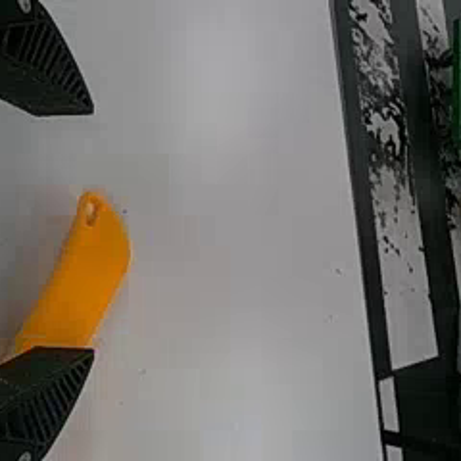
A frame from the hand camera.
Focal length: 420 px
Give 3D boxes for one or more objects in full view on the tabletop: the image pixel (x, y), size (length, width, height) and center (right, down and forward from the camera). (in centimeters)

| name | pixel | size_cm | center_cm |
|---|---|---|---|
| orange plastic handle | [79, 292] | [7.9, 3.2, 2.3] | [-7.3, 2.4, 20.7] |

